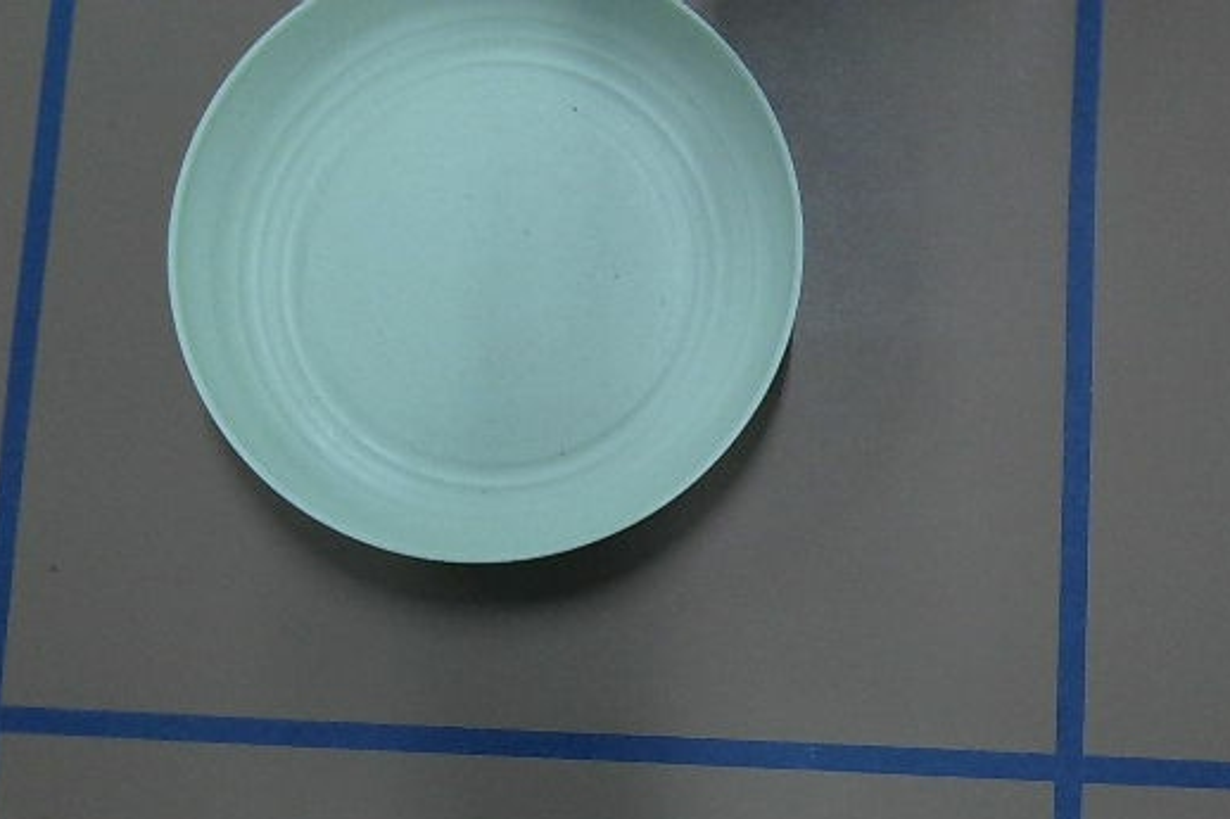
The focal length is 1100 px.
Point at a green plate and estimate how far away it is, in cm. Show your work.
Position in the image: (487, 236)
Edge pixels: (169, 281), (799, 281)
Span in the image = 799 − 169 = 630 px
Real span ≈ 23.0 cm
Depth = focal length × real span ÷ span in the image = 1100 × 23.0 ÷ 630 = 40.2 cm
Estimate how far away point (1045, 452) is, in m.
0.415
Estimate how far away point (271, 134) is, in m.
0.417
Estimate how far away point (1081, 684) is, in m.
0.408
